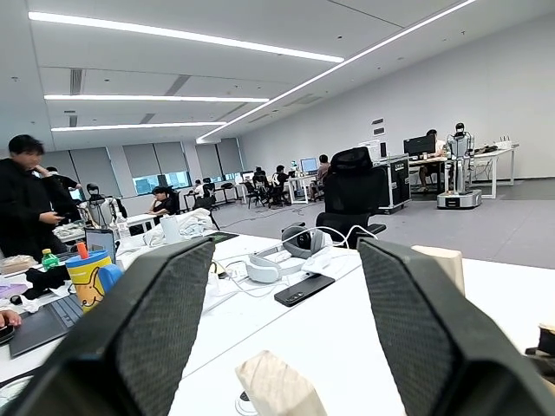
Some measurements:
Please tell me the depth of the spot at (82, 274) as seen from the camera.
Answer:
approximately 58.1 cm
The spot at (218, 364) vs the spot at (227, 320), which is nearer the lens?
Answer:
the spot at (218, 364)
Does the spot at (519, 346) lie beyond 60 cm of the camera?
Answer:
no
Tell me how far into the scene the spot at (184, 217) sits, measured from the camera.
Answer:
approximately 162.9 cm
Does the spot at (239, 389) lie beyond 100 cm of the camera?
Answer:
no
